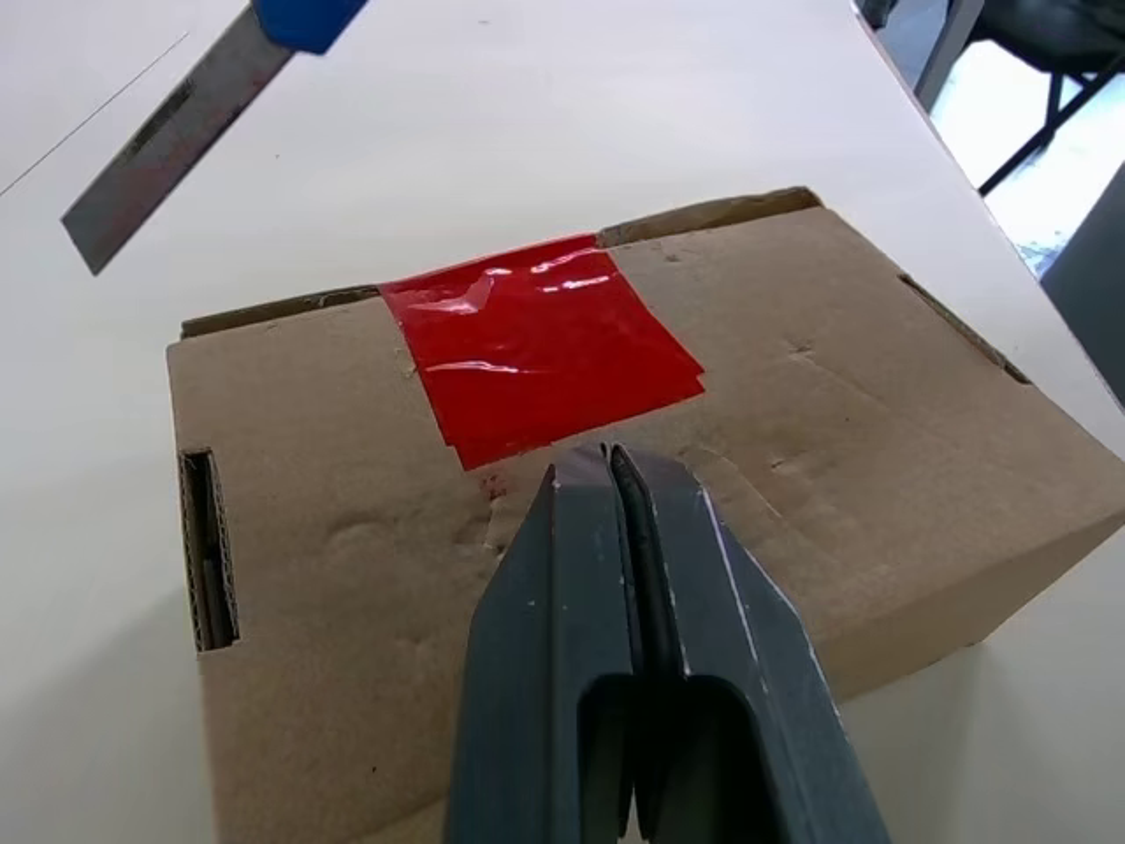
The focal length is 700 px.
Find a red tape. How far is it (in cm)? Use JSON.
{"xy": [537, 347], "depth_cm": 13.0}
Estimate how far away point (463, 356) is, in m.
0.128
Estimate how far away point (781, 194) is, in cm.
16.9
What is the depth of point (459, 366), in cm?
12.6
